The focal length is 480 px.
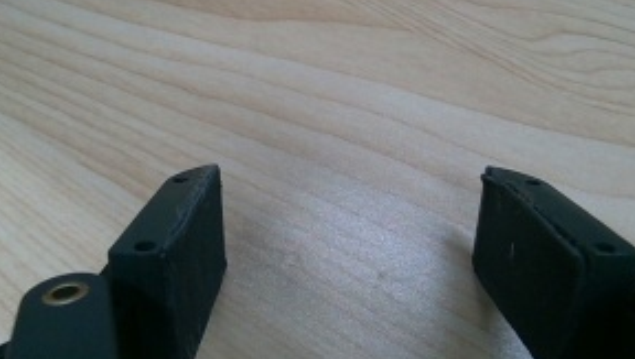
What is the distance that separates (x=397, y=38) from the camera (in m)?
0.141

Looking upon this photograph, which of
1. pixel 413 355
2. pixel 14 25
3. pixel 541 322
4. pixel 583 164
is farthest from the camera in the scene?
pixel 14 25

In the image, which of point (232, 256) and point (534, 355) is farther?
point (232, 256)

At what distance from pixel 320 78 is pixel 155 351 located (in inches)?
3.53

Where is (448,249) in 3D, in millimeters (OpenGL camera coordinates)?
(30, -16, -108)

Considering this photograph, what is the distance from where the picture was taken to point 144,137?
122 mm

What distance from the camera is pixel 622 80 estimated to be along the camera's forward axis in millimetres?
134

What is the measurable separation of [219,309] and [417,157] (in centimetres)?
6.0

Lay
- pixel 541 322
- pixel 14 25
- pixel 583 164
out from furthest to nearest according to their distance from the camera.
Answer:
pixel 14 25 > pixel 583 164 > pixel 541 322

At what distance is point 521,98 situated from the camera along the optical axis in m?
0.131

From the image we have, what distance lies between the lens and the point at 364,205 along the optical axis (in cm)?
11.3

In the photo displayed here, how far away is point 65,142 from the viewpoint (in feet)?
0.398

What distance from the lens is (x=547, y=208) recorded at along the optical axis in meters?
0.072

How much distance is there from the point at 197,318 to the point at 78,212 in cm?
5.6

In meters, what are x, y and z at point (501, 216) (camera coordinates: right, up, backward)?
(0.031, -0.006, -0.082)

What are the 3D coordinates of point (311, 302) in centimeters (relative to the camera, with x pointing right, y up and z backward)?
(-0.1, -2.6, -10.2)

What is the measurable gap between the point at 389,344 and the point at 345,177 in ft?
0.133

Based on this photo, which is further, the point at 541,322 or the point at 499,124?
the point at 499,124

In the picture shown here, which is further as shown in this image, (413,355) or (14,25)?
(14,25)

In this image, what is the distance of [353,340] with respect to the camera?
9.8 centimetres

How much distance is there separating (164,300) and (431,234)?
68mm

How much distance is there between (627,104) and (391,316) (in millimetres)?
89

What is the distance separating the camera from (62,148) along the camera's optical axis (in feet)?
0.395
